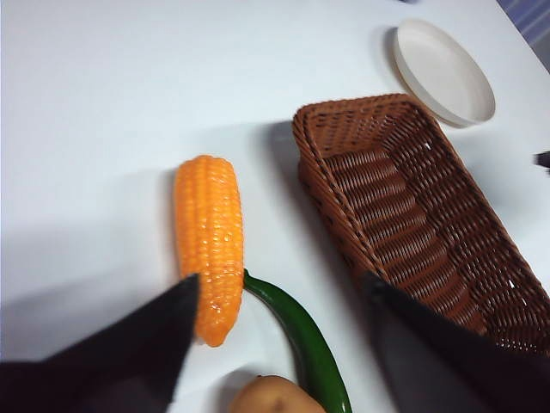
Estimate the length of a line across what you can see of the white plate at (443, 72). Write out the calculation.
Actual size ≈ 20.1 cm
Edges: (393, 31), (489, 119)
Size in the image = sqrt((489 - 393)^2 + (119 - 31)^2) = 130 px
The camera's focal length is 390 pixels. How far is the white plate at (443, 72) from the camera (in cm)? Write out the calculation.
Distance from the camera = focal length * actual size / size in the image = 390 * 20.1 / 130 = 60.3 cm
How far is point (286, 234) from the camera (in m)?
0.35
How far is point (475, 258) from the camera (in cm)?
39.3
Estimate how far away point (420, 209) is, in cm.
41.9
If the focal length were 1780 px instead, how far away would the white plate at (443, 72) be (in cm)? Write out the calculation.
Distance from the camera = focal length * actual size / size in the image = 1780 * 20.1 / 130 = 275.2 cm
